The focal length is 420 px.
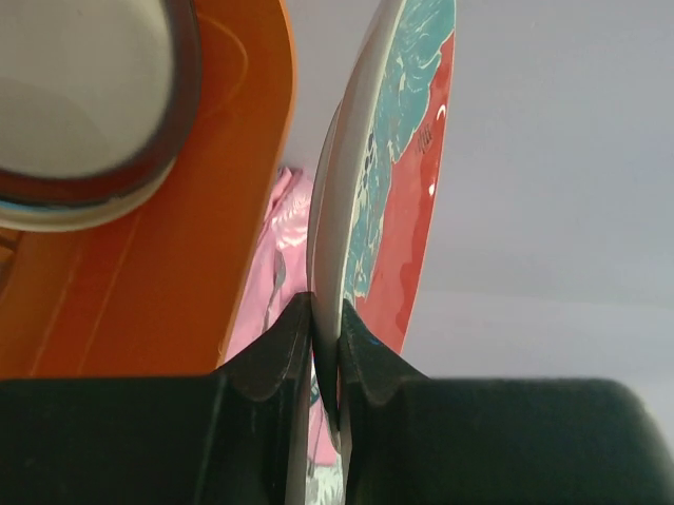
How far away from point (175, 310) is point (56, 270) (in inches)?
4.23

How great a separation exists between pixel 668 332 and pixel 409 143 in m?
0.946

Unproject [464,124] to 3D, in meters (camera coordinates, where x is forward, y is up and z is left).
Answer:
(0.494, 0.152, -0.152)

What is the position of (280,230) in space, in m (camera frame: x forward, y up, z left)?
(0.609, 0.032, 0.084)

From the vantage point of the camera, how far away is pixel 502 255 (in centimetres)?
81.5

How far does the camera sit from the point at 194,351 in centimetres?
25.4

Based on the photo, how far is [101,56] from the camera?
0.802 feet

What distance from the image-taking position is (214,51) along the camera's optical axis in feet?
1.072

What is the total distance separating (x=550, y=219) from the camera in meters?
0.661

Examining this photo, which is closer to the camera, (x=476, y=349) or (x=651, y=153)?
(x=651, y=153)

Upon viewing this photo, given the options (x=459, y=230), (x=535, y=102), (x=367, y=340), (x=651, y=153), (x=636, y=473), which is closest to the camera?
(x=636, y=473)

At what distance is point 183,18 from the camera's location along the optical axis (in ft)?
0.914

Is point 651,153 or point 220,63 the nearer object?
point 220,63

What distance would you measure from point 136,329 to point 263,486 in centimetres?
24.6

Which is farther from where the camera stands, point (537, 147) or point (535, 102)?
point (537, 147)

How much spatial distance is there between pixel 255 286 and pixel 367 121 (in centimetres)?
46.2

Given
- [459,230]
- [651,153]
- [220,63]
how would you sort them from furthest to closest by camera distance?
[459,230] > [651,153] > [220,63]

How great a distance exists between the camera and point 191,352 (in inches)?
9.99

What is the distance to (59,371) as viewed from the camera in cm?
27.8

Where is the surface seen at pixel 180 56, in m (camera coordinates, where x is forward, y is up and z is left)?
(0.281, 0.135, 0.107)

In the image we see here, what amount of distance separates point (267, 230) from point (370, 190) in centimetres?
41.3

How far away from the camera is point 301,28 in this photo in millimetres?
404

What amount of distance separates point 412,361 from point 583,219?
1.722 feet
